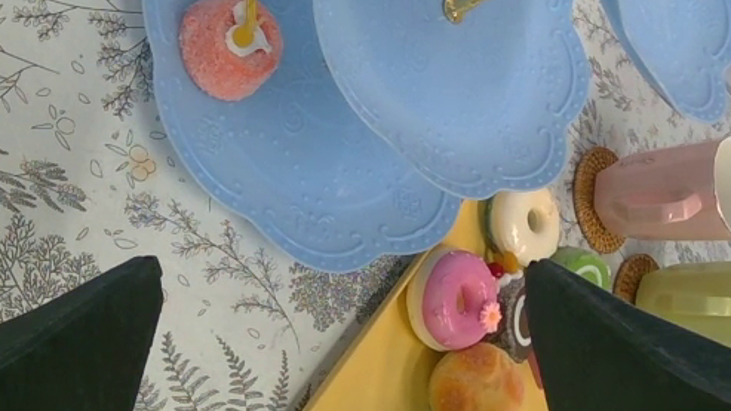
Question: Fill the blank with left or right so the sentence is correct for the camera view: 'The gripper is not to the ___ of the pink doughnut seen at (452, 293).'
(A) right
(B) left
Answer: (A)

Question: Would you disagree or agree that, from the camera's view, the pink doughnut is not on the gripper's left?
(A) agree
(B) disagree
Answer: (A)

